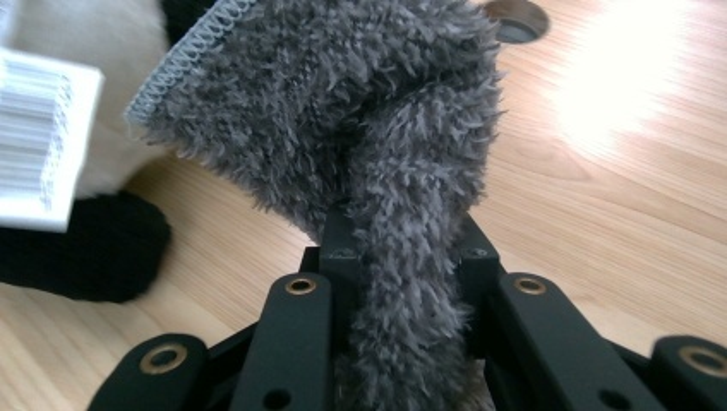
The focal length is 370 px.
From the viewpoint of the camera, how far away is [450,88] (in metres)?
0.08

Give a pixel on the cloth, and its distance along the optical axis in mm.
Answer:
(369, 129), 89 mm

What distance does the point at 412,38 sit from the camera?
7.8 cm

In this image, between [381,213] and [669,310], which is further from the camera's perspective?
[669,310]

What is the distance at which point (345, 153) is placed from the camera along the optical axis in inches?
3.68

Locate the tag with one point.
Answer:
[40,136]

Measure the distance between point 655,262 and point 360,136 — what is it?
0.531 feet

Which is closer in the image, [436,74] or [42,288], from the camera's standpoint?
[436,74]

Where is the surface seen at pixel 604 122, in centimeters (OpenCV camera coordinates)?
(13.6, -4.6, 20.8)

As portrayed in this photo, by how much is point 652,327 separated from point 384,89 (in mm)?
158

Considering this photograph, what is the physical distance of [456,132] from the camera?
8.1 cm

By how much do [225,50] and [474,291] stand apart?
0.256ft

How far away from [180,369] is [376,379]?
3.6cm

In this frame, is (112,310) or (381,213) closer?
(381,213)

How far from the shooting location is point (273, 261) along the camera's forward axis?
17.9 cm

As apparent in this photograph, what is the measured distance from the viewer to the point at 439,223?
78mm

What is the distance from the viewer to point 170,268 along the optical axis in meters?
0.18

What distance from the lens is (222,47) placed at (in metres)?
0.09

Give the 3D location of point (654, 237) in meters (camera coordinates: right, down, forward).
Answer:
(0.138, 0.015, 0.175)
